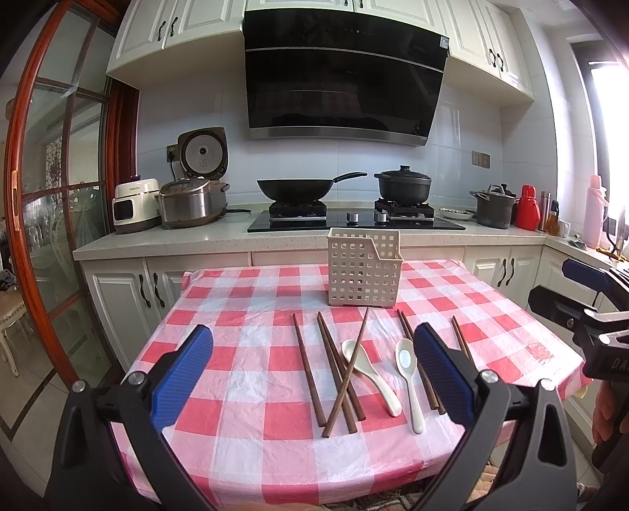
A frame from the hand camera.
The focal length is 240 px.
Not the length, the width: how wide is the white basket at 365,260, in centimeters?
14.0 cm
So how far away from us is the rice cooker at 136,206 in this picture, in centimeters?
80.7 cm
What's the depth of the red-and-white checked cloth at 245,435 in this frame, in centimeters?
21.4 cm
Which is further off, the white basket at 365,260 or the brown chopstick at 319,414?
the white basket
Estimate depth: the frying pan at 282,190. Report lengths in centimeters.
85.7 cm
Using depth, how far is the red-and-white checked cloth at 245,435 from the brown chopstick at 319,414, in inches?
3.6 in
